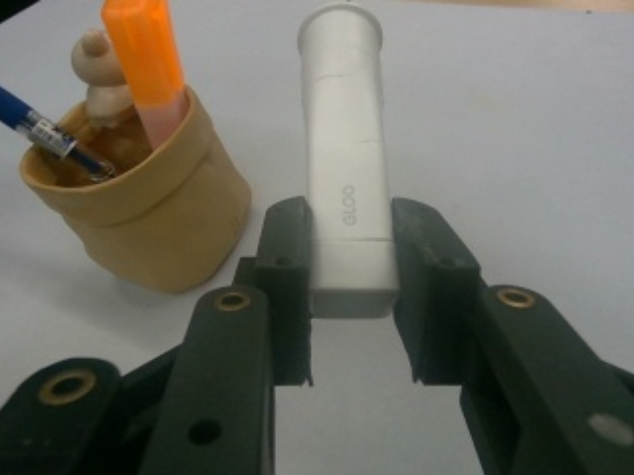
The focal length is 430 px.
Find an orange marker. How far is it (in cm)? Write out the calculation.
Position in the image: (165, 99)
Edges: (126, 75), (177, 59)
Apparent size = sqrt((177 - 126)**2 + (75 - 59)**2) = 53 px
Actual size ~ 1.9 cm
Depth = focal length * actual size / apparent size = 430 * 1.9 / 53 = 15.4 cm
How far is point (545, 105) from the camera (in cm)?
26.6
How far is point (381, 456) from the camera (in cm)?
15.4
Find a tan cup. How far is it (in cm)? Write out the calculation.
Position in the image: (157, 222)
Edges: (83, 242), (213, 130)
Apparent size = sqrt((213 - 83)**2 + (242 - 130)**2) = 172 px
Actual size ~ 7.5 cm
Depth = focal length * actual size / apparent size = 430 * 7.5 / 172 = 18.8 cm
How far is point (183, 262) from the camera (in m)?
0.197
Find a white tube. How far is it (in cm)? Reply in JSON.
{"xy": [351, 266], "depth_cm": 8.1}
